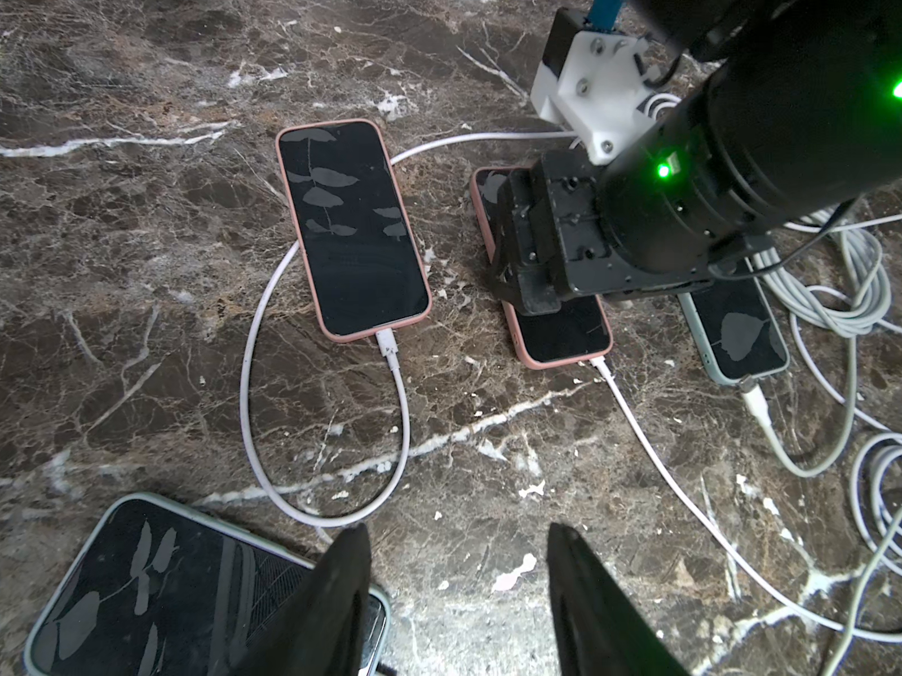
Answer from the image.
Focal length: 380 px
Laterally, the pink-cased phone at (412, 320) lies away from the gripper tips by 29 millimetres left.
The forward offset of the pink-cased phone at (412, 320) from the gripper's fingertips along the tool axis is 164 millimetres.
